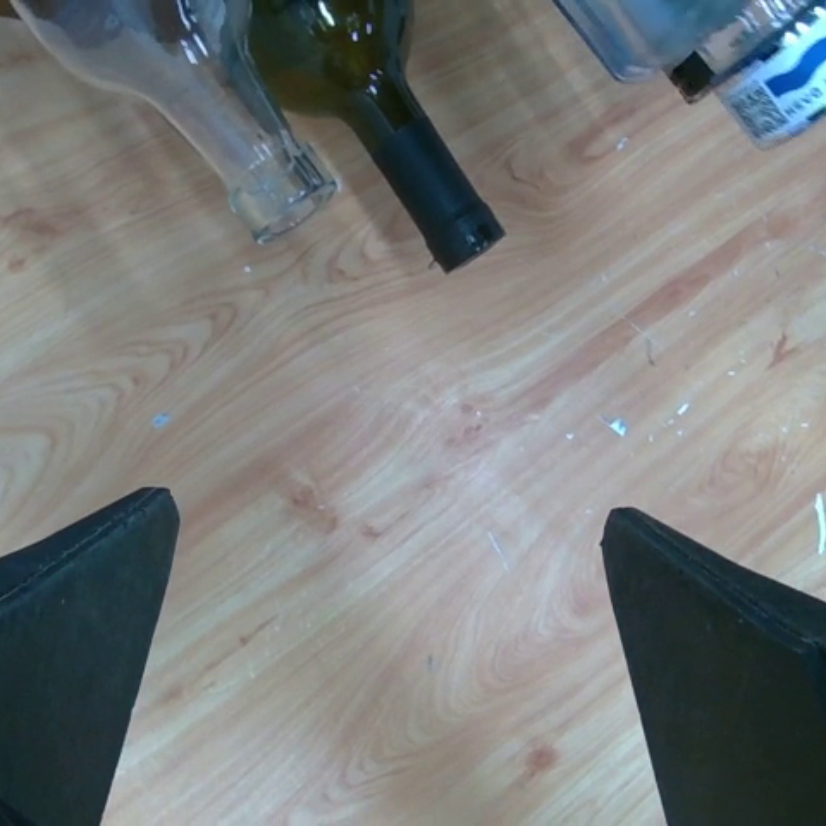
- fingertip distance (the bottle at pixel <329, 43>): 206 millimetres
